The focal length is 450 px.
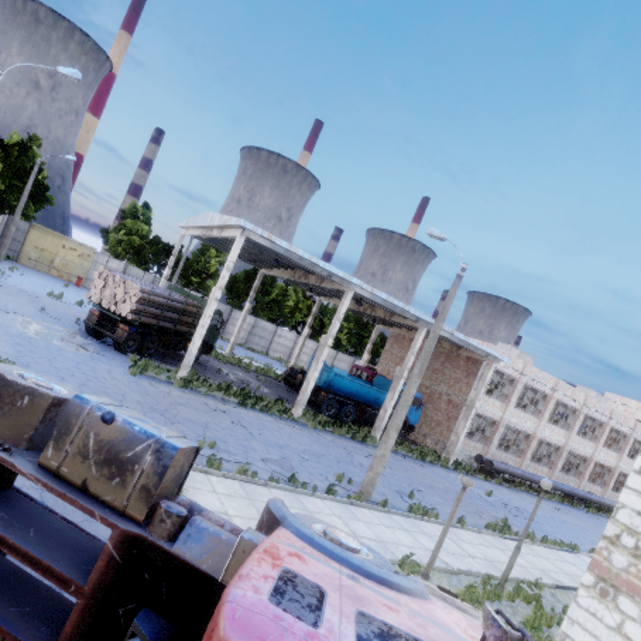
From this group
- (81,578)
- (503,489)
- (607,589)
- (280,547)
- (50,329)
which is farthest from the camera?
(503,489)

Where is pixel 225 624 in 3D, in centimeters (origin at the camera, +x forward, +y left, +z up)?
(222, 49, -155)

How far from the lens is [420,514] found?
17.1 m

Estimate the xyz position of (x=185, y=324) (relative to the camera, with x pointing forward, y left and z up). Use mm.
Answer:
(25230, 7768, -240)

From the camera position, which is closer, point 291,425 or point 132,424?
point 132,424

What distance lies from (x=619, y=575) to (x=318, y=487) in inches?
385

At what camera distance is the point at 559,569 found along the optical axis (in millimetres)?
18252

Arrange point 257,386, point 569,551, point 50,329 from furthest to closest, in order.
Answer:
point 257,386, point 569,551, point 50,329

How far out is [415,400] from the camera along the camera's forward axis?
122 ft

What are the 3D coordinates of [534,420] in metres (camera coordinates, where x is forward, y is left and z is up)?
(37.68, -16.94, -8.06)

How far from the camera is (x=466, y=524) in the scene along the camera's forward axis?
18.7m

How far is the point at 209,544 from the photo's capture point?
14.4 feet

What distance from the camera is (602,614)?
21.3 feet

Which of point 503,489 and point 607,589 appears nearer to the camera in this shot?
point 607,589

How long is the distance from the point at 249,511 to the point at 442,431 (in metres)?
25.7

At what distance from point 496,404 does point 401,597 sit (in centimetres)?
3402

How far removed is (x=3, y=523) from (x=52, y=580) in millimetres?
914

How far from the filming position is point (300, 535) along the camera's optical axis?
395 cm

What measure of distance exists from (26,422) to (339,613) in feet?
13.8

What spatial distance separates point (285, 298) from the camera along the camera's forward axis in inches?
2193

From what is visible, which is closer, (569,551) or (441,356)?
(569,551)

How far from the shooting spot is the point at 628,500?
6753mm

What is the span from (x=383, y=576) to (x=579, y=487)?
46.5 metres
